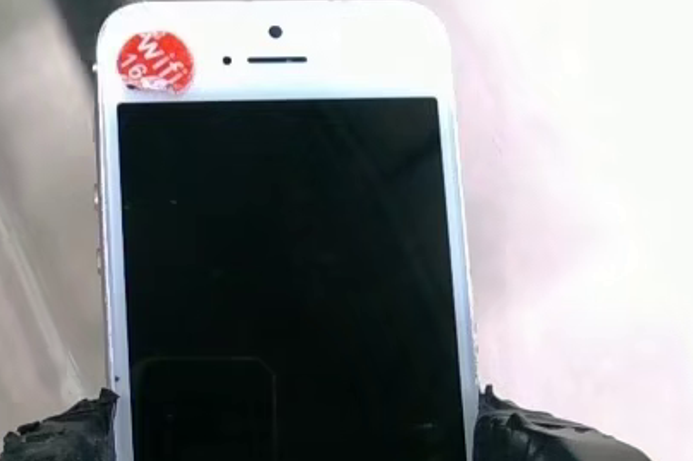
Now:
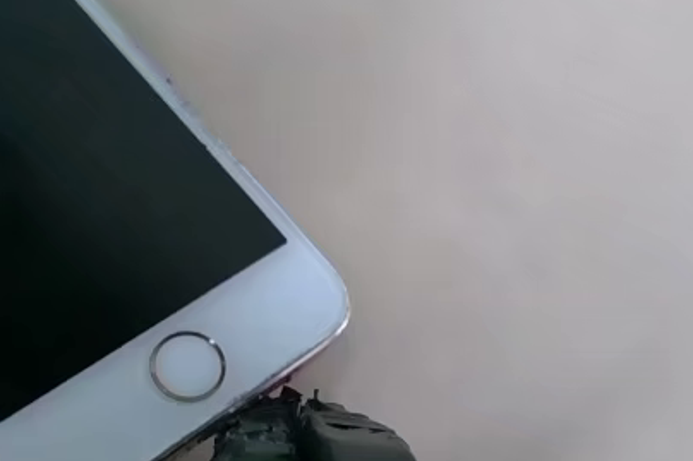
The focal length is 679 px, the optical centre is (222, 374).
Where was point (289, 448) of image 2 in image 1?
on the gripper
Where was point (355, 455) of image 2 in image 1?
on the gripper
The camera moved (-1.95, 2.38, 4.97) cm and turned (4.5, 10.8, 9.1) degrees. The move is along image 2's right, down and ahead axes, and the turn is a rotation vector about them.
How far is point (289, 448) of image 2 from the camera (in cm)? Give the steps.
Same point in image 1: it moves with the camera, so can't triangulate
Estimated depth: about 8.0 cm
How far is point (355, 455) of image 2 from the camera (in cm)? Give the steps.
Same point in image 1: it moves with the camera, so can't triangulate
Estimated depth: about 7.3 cm
